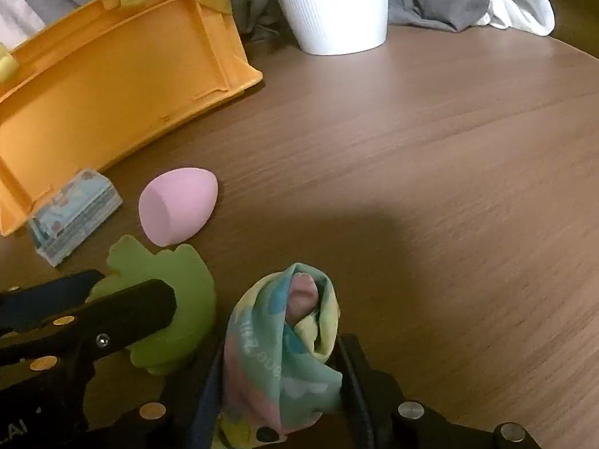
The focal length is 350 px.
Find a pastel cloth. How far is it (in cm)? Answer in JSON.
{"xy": [279, 382], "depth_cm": 8.7}
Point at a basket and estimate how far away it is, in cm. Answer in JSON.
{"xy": [111, 76], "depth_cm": 23.4}
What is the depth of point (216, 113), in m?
0.297
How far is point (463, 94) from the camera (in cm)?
23.0
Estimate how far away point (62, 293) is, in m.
0.137
